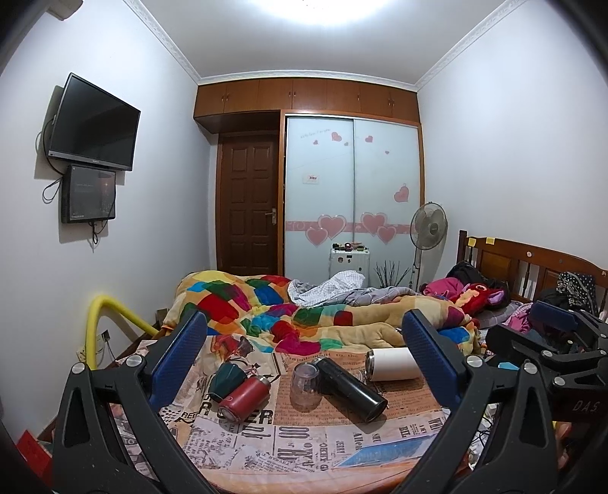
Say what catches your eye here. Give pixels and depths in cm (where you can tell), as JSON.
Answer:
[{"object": "dark green cup", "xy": [224, 378], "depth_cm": 42.7}, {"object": "red flask", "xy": [243, 397], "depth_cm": 38.9}, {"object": "standing fan", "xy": [428, 228], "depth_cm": 182.6}, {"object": "yellow foam tube", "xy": [104, 301]}, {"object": "black flask", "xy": [350, 388], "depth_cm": 41.2}, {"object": "clear plastic cup", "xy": [305, 386]}]

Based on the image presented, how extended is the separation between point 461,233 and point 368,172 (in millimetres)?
1151

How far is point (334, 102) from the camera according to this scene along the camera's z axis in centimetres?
214.2

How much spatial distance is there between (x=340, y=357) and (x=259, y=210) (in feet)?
8.078

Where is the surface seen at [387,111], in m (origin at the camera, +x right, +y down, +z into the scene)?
(0.907, -1.469, 2.159)

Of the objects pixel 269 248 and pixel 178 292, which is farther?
pixel 269 248

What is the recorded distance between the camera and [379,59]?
1682mm

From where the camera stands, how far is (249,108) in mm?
2139

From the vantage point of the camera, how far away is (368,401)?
367mm

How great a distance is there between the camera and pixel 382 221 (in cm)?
234.9

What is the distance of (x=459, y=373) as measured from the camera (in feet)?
0.198

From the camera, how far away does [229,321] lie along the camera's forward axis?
0.853m

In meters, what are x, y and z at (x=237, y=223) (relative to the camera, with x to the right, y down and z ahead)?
(-0.875, -0.283, 2.950)

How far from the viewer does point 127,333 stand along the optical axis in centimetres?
119.3

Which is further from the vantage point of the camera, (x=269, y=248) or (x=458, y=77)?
(x=269, y=248)

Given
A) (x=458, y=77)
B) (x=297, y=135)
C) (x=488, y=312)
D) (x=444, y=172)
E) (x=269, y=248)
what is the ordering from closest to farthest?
(x=488, y=312) < (x=458, y=77) < (x=444, y=172) < (x=297, y=135) < (x=269, y=248)

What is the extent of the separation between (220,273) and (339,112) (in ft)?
6.516

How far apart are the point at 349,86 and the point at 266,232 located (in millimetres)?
2042
